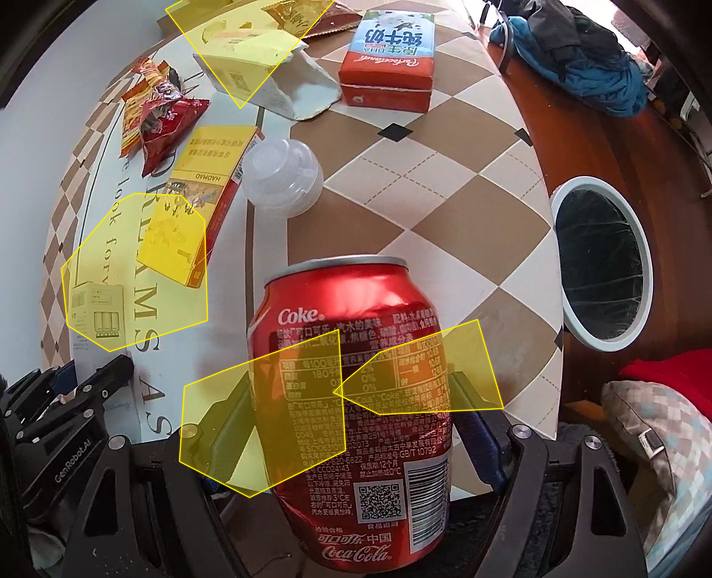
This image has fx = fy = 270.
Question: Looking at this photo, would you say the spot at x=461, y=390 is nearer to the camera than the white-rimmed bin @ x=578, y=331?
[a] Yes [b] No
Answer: a

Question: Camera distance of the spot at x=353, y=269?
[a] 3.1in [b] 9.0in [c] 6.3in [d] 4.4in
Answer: a

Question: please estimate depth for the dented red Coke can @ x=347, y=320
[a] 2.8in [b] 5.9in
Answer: a

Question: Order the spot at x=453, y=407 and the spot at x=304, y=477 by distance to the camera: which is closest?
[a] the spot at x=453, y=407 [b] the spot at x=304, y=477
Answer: b

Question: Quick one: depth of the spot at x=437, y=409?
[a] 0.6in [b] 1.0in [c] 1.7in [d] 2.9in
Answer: d

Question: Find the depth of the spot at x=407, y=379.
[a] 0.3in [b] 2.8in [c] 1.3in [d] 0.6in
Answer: b

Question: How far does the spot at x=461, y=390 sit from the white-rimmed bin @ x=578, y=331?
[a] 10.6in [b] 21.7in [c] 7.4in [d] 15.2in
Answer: a

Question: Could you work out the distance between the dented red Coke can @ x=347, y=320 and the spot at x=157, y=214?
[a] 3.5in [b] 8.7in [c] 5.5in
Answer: c

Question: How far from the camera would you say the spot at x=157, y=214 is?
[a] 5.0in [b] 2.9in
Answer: a

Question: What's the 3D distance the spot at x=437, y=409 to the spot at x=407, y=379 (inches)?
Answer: 0.6in

